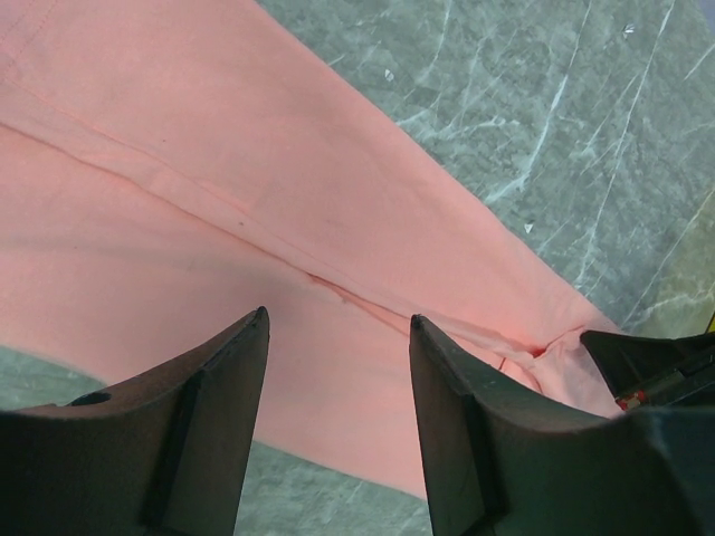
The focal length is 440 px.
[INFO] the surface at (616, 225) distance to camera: 43 centimeters
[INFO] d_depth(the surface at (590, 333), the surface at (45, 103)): 20 centimeters
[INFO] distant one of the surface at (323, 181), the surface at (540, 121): The surface at (540, 121)
